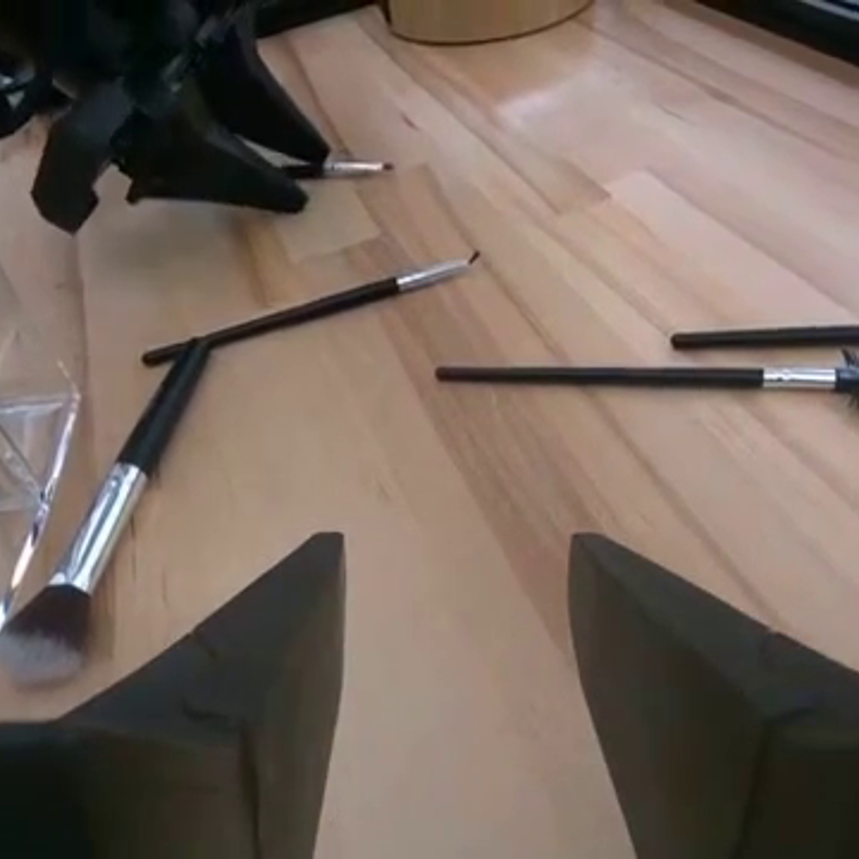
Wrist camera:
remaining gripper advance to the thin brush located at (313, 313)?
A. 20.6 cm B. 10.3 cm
A
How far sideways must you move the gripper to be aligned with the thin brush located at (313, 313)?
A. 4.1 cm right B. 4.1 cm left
B
